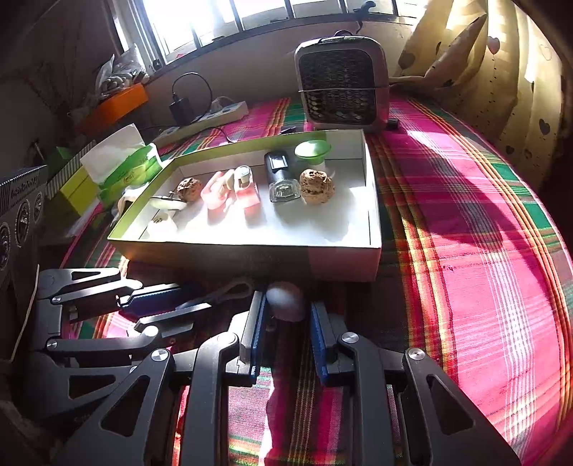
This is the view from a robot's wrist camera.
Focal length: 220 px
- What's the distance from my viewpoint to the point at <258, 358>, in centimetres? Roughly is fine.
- It's about 8 centimetres away.
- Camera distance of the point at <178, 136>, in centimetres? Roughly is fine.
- Approximately 44 centimetres.
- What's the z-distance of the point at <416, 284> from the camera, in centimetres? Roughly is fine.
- The depth is 12 centimetres.
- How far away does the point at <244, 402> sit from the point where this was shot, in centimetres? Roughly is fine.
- It's about 10 centimetres away.
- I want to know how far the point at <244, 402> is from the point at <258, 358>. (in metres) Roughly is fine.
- Roughly 0.05 metres.
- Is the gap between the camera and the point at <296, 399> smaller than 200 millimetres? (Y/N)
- Y
